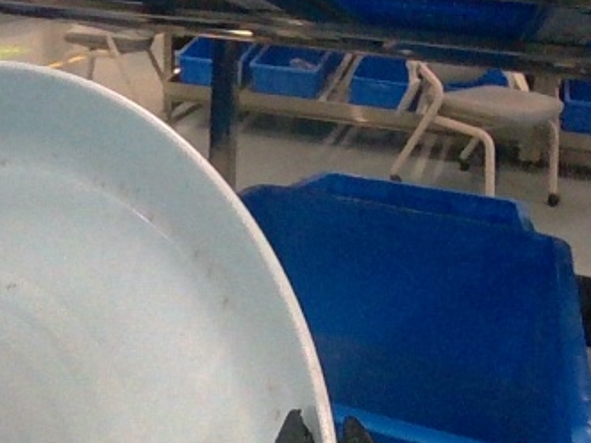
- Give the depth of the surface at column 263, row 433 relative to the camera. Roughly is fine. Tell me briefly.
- In camera coordinates, the surface at column 263, row 433 has a depth of 10 cm.
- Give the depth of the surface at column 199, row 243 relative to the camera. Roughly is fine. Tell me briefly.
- In camera coordinates, the surface at column 199, row 243 has a depth of 11 cm.
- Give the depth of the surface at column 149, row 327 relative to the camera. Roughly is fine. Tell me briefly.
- In camera coordinates, the surface at column 149, row 327 has a depth of 12 cm.
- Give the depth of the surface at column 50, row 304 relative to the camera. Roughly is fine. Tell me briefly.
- In camera coordinates, the surface at column 50, row 304 has a depth of 13 cm.
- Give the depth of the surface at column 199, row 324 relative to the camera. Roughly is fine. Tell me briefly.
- In camera coordinates, the surface at column 199, row 324 has a depth of 11 cm.
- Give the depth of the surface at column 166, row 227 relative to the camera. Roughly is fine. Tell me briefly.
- In camera coordinates, the surface at column 166, row 227 has a depth of 12 cm.
